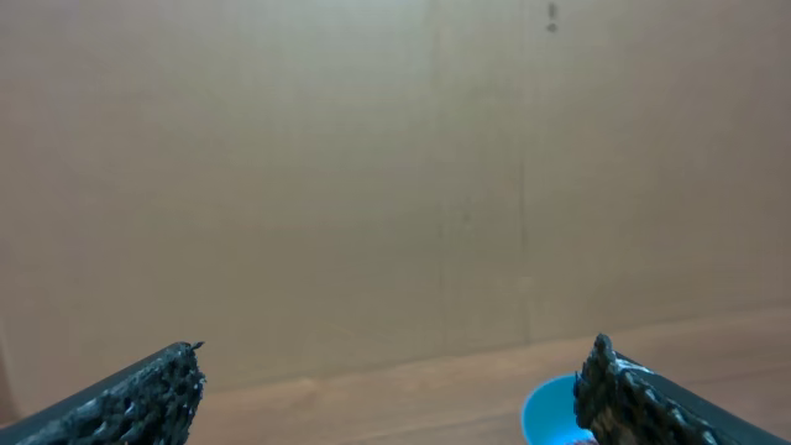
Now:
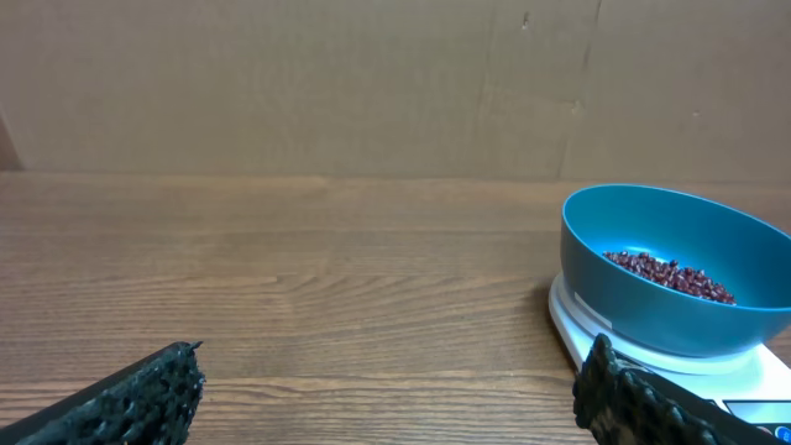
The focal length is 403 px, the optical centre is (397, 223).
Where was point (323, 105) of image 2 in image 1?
[305, 313]
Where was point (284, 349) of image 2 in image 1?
out of view
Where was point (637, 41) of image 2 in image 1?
[562, 220]
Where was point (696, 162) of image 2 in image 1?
[646, 304]
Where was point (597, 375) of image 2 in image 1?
on the gripper
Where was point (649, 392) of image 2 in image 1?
on the gripper
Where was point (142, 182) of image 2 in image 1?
hidden
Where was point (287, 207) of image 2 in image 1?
[279, 421]
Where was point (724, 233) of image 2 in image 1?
hidden
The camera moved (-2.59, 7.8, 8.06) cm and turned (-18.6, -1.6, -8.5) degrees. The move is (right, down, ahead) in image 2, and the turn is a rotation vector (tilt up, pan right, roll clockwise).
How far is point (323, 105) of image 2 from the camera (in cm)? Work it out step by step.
Match in image 1: (305, 313)
Lens distortion: small
Corrected for the turn = (305, 313) rotated by (18.6, 1.6, 8.5) degrees = (316, 167)
Disparity in y = 167 - 105 = 62 px
Pixels from centre = 167 - 223 = -56 px
Depth = (focal length * move down - pixels from centre * move ahead) / disparity = (403 * 7.8 - (-56) * 8.06) / 62 = (3143.4 - (-451.36)) / 62 = 3594.76 / 62 = 58.0 cm
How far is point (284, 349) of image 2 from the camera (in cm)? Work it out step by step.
Match in image 1: out of view, so can't triangulate
Depth by eye ~ 31.4 cm
